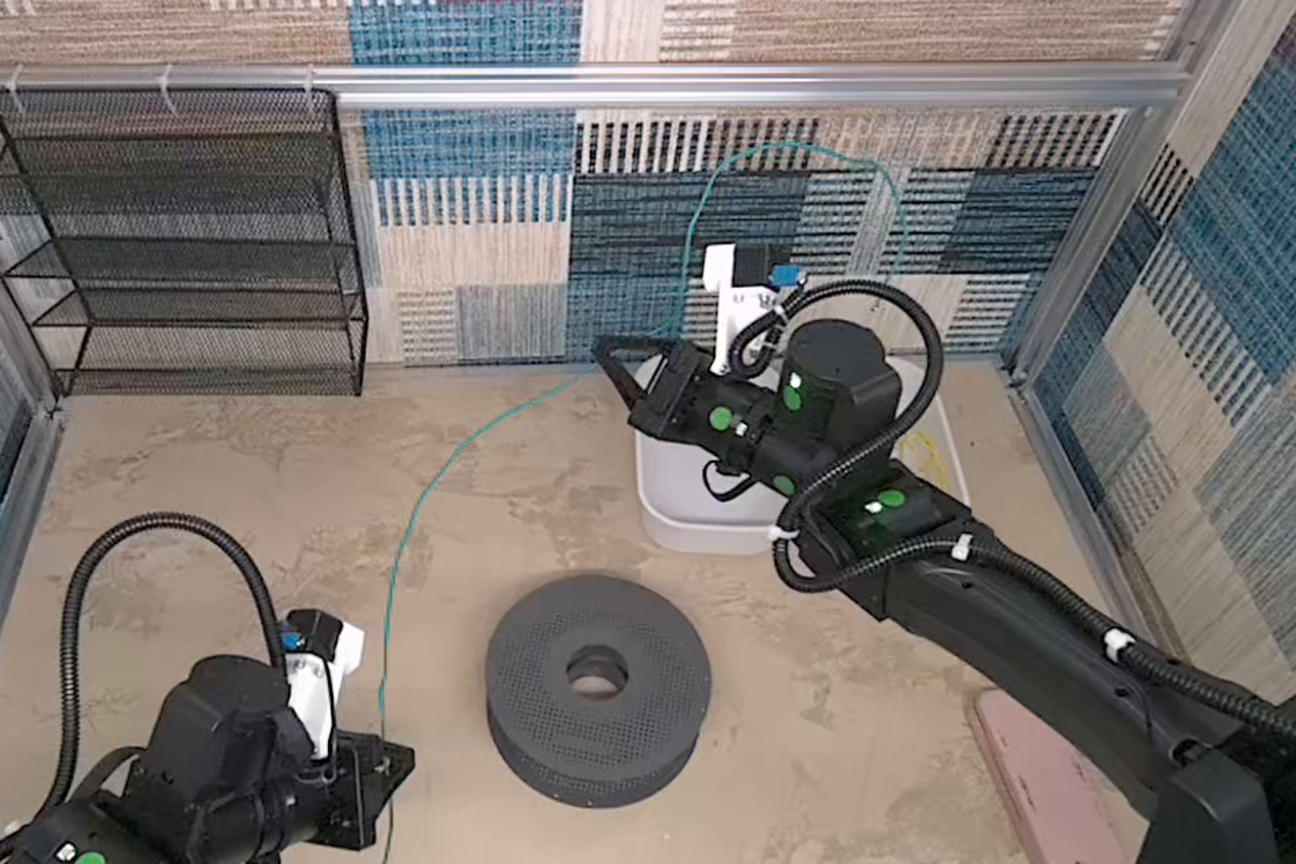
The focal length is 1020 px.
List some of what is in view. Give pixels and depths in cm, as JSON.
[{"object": "black perforated cable spool", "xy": [631, 745], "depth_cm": 86.1}, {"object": "black wire mesh shelf", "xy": [146, 242], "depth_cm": 112.7}]
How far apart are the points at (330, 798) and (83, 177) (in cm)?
73.6
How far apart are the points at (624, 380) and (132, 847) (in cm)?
44.2
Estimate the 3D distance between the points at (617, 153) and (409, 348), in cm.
34.9
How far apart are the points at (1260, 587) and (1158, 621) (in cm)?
15.2
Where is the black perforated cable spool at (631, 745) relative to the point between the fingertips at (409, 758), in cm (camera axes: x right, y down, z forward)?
17.5, 2.6, 12.8
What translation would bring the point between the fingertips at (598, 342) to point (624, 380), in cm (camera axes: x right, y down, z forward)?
1.6, 3.1, -2.6
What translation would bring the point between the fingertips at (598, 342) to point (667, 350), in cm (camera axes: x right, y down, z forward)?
4.3, 1.2, -5.4
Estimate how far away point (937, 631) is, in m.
0.585
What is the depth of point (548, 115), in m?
1.030
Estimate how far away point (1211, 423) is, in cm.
96.5
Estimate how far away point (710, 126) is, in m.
1.046
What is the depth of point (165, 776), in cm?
54.2
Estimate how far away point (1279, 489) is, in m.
0.884
